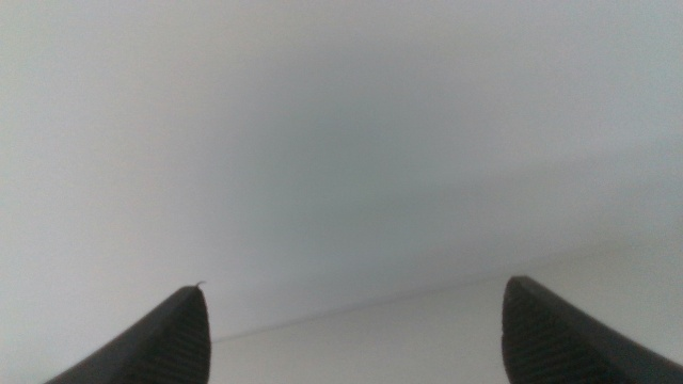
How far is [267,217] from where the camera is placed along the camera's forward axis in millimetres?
619

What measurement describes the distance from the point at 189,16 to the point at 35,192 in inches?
9.83

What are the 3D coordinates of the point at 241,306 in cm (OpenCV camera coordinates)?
(-13.8, 15.9, 67.4)

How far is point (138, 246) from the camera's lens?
58.2cm

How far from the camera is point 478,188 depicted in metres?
0.702

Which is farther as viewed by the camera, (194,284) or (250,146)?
(194,284)

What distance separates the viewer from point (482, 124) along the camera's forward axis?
0.652 meters

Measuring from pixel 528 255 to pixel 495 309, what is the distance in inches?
5.19

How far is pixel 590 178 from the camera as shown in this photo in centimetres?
76.0

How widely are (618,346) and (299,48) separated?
49.3 cm

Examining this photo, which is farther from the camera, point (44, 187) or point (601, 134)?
point (601, 134)

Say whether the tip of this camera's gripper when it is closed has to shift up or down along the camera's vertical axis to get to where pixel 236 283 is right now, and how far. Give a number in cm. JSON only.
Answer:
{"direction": "down", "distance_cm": 9.2}

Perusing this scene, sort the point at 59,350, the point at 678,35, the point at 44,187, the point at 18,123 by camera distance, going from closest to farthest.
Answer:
the point at 18,123
the point at 44,187
the point at 59,350
the point at 678,35

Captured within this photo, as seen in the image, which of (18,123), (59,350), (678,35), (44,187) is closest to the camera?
(18,123)

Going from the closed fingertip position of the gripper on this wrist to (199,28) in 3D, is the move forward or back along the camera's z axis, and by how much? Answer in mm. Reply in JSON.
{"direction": "forward", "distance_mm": 372}

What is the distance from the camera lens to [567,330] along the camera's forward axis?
3.56 inches

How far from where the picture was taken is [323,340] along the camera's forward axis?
0.671 meters

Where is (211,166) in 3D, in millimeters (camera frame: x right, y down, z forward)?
(-151, -30, 566)

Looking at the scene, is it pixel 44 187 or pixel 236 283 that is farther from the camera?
pixel 236 283

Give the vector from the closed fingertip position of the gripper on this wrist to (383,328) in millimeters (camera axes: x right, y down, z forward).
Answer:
(57, 164, 574)

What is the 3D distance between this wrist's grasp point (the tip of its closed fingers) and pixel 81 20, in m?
0.462

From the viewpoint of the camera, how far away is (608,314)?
0.680m

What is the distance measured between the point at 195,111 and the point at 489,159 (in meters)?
0.401

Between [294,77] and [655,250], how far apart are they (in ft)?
2.154

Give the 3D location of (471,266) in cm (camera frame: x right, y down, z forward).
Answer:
(20.7, 11.8, 77.1)

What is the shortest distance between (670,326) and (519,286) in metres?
0.688

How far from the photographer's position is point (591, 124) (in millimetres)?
708
